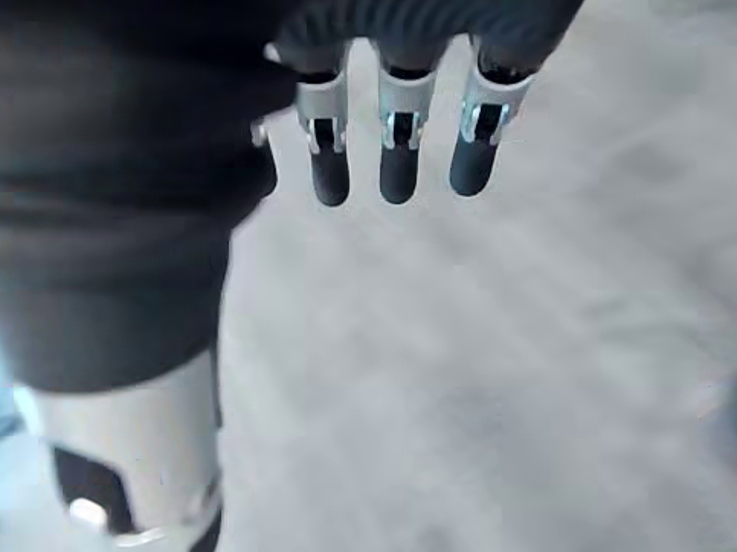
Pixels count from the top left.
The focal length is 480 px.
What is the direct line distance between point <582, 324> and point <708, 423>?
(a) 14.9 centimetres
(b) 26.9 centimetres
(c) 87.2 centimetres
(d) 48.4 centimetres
(a)
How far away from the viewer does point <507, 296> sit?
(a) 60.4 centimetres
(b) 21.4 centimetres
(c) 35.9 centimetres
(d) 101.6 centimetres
(a)
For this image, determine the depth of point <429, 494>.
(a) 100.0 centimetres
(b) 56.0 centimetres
(b)
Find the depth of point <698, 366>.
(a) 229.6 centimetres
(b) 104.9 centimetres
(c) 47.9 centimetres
(c)
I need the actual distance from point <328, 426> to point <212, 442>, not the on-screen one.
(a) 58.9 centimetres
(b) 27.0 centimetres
(a)
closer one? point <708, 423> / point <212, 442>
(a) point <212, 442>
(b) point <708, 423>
(a)
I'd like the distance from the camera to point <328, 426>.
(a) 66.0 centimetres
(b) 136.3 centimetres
(a)
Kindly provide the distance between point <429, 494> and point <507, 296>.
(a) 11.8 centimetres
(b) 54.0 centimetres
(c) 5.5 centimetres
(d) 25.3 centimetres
(d)
